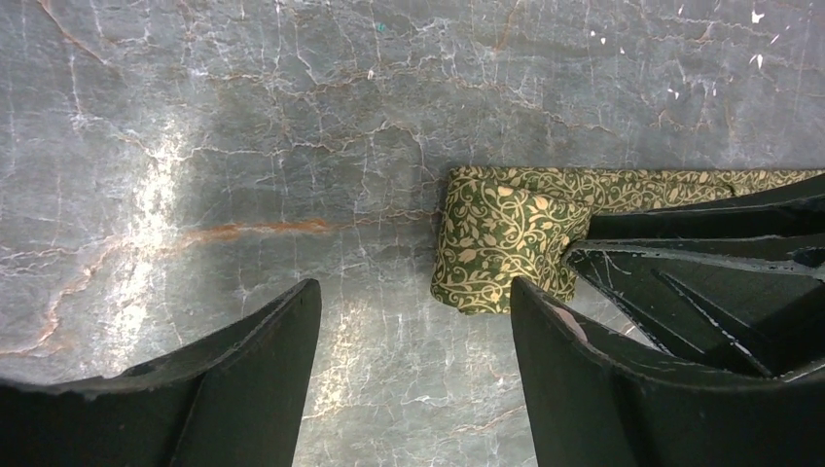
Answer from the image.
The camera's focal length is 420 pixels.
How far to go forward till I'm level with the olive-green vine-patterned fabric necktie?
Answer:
1.1 inches
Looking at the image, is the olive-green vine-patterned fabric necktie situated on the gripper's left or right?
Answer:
Right
